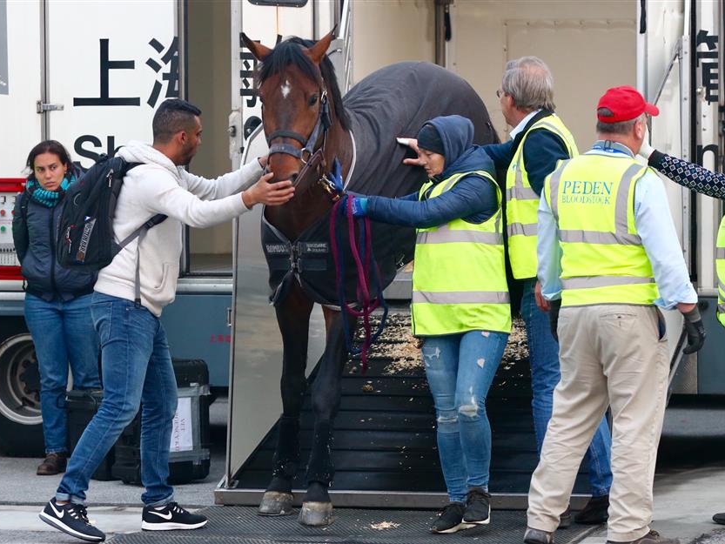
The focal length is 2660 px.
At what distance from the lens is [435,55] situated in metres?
19.9

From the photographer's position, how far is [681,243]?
14.0 metres

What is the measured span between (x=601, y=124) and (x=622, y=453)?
1324 mm

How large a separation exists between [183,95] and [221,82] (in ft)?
17.8

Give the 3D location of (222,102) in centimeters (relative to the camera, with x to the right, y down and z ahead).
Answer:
(-112, -136, 2128)

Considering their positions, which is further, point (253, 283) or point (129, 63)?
point (129, 63)

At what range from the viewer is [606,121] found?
1032 cm

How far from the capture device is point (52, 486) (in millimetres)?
14652

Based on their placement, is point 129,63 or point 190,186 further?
point 129,63

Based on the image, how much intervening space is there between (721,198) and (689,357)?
250cm

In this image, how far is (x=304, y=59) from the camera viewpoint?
36.5 feet

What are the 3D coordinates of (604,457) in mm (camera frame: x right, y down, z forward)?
(1048, 803, 11506)

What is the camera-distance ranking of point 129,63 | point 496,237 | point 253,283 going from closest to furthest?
point 496,237 → point 253,283 → point 129,63

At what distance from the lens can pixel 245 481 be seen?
1281cm

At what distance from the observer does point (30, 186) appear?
15356 mm

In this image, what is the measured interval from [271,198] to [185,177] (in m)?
1.61

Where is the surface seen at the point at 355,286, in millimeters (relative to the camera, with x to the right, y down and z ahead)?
(-32, 68, 12203)

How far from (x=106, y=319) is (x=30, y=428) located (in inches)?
208

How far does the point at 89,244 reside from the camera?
1126 cm

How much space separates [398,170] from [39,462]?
4.41 meters

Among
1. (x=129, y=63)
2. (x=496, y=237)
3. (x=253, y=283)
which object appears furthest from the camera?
(x=129, y=63)

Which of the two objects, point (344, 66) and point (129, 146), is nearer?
point (129, 146)

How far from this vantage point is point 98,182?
11385mm
